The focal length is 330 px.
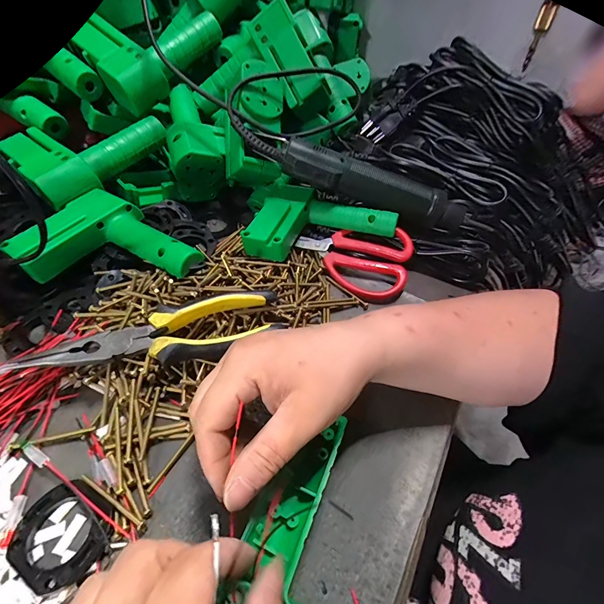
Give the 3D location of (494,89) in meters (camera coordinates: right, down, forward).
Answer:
(0.242, -0.266, 0.414)

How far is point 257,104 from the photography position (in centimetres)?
35.3

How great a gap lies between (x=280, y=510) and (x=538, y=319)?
0.753ft

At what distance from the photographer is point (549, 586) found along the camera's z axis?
162 mm

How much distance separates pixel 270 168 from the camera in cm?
36.5

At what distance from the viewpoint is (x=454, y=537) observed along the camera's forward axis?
0.216 m

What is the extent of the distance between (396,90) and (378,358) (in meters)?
0.426

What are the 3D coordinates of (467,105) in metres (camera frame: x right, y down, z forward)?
(0.214, -0.254, 0.427)

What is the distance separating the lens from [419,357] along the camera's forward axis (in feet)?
0.687

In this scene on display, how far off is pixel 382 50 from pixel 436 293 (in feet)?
2.002

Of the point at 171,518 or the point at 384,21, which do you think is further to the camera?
the point at 384,21

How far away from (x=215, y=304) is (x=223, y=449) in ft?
0.418

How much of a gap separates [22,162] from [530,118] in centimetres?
58.1

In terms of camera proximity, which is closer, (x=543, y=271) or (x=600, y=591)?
(x=600, y=591)

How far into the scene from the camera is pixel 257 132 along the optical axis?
0.350m

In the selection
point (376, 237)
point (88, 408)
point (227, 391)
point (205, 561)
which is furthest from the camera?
point (376, 237)

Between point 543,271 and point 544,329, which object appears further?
point 543,271

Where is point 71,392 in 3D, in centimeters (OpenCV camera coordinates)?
(-18.4, 7.2, 26.4)

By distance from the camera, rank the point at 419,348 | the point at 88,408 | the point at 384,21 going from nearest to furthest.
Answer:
the point at 419,348 < the point at 88,408 < the point at 384,21

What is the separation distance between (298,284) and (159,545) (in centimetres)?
23.2

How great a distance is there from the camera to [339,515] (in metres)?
0.220

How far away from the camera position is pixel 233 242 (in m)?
0.379

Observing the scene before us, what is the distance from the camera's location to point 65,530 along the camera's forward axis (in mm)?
207
